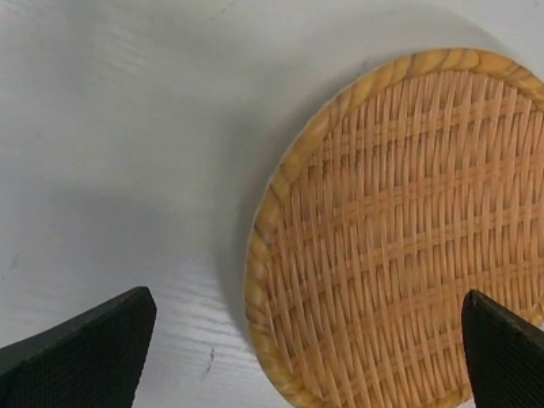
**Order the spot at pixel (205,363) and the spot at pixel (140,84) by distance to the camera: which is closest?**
spot at pixel (140,84)

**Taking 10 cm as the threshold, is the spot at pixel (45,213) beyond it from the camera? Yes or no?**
yes

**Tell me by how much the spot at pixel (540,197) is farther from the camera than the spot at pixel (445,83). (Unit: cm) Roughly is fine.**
4

